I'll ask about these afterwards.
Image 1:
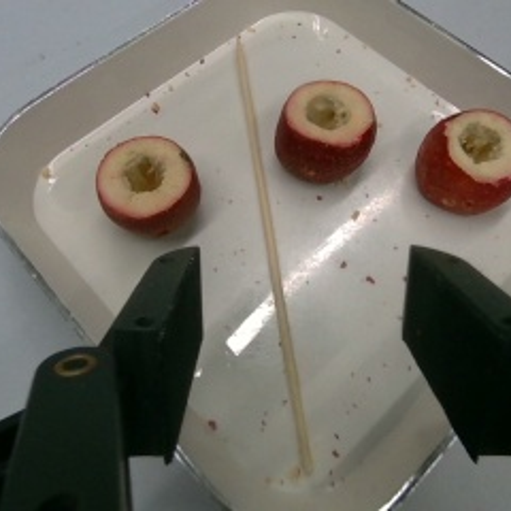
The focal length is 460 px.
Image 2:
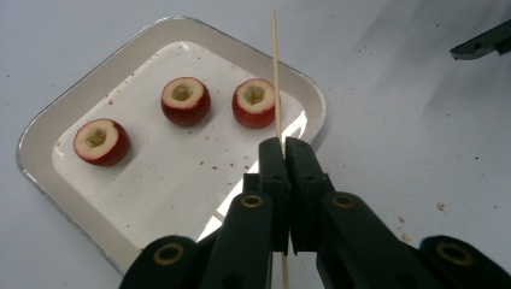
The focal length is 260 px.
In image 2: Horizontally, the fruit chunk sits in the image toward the left.
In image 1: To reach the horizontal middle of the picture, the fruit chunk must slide right.
